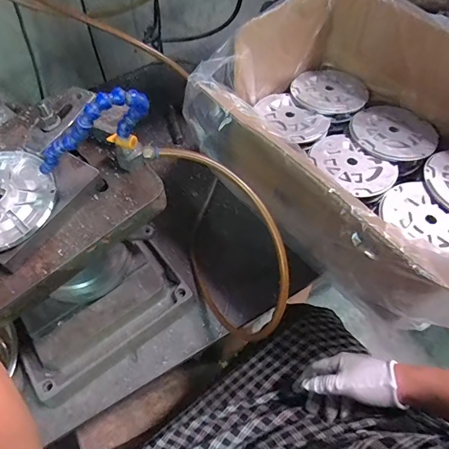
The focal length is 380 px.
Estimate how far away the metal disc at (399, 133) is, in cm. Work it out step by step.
Edge pixels: (349, 123), (437, 147)
Physical size ~ 15.7 cm
Size in the image = sqrt((437 - 349)**2 + (147 - 123)**2) = 91 px
Distance = focal length * physical size / size in the image = 380 * 15.7 / 91 = 65.6 cm
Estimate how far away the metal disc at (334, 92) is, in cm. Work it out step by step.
Edge pixels: (291, 95), (367, 88)
Physical size ~ 14.5 cm
Size in the image = sqrt((367 - 291)**2 + (95 - 88)**2) = 76 px
Distance = focal length * physical size / size in the image = 380 * 14.5 / 76 = 72.5 cm
